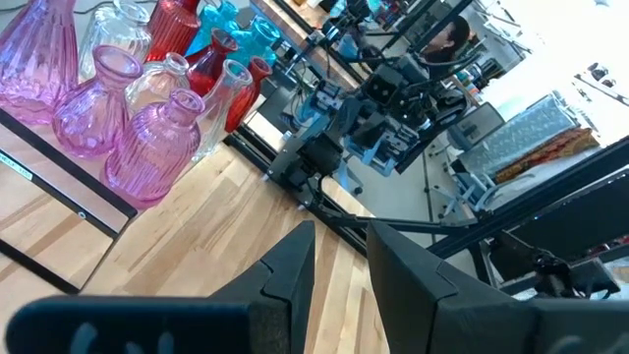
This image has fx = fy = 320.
[request] With a horizontal ruler's zero at the left edge of the photo, which has the larger reading, the tall pink ribbed vase located at [37, 37] or the red vase located at [258, 68]?
[reply] The red vase
[request] Of the two ends of the x-interval covering the tall pink ribbed vase located at [37, 37] and the red vase located at [258, 68], which, right or left, is set by the red vase located at [258, 68]?
[reply] Right
[request] Should someone push the smaller pink bottle vase located at [90, 118] leftward, as the camera sees it, to bring it within the gripper's reach?
[reply] No
[request] Using screen coordinates where y increases downward, is the dy needed to move a cursor from the smaller pink bottle vase located at [90, 118] to the tall pink ribbed vase located at [37, 37] positive or negative?
[reply] Negative
[request] If this were one lens of a stereo pair, which would show the larger disparity between left and right images: the tall pink ribbed vase located at [37, 37] or the red vase located at [258, 68]?
[reply] The tall pink ribbed vase
[request] If the camera may only move in a straight line, which of the tall pink ribbed vase located at [37, 37] or the red vase located at [258, 68] is the shorter trip to bump?
[reply] The tall pink ribbed vase
